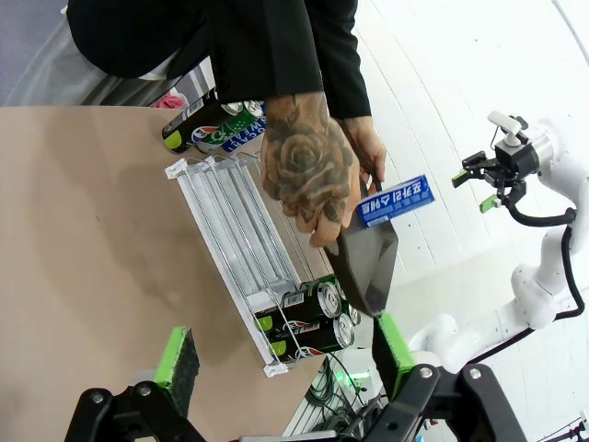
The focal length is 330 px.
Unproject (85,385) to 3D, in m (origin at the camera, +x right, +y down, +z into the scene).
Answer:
(-0.215, 0.166, 0.268)

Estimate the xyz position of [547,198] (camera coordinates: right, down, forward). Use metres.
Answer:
(1.563, -0.161, 1.631)

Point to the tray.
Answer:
(368,262)

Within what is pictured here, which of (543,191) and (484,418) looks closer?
(484,418)

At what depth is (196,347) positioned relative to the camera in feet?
1.38

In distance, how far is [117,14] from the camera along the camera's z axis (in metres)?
0.41

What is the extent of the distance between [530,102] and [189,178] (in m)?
2.03

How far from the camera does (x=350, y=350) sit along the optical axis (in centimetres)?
108.7

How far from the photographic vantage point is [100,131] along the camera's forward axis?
1.317 ft

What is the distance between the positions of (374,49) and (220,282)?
1.87m

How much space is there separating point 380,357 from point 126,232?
14.25 inches

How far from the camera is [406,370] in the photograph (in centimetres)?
11.4

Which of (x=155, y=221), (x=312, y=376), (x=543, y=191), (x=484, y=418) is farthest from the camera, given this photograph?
(x=543, y=191)

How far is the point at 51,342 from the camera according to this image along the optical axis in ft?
0.84

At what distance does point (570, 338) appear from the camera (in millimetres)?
1655

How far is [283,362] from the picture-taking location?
525 millimetres

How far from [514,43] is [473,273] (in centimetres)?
149.1

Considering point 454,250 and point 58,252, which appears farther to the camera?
point 454,250
